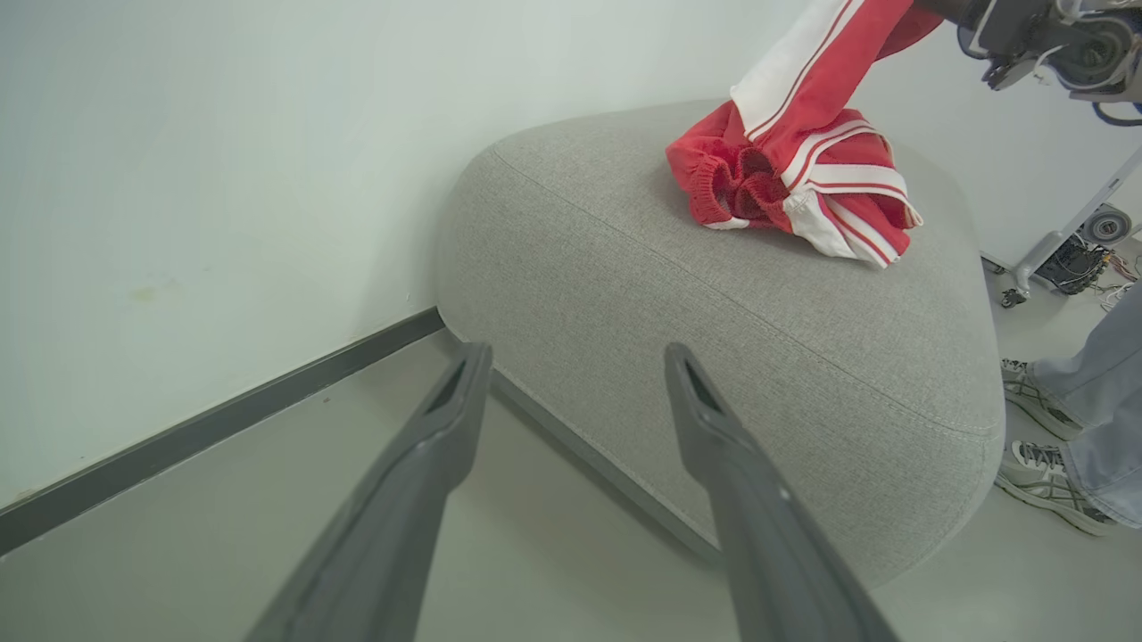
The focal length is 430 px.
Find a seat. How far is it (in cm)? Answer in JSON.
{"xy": [714, 321], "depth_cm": 34.7}
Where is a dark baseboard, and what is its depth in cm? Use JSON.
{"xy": [223, 428], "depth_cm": 45.8}
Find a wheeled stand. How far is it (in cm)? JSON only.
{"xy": [1031, 263], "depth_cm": 139.3}
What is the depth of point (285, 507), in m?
0.44
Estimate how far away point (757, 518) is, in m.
0.08
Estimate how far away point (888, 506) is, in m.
0.32
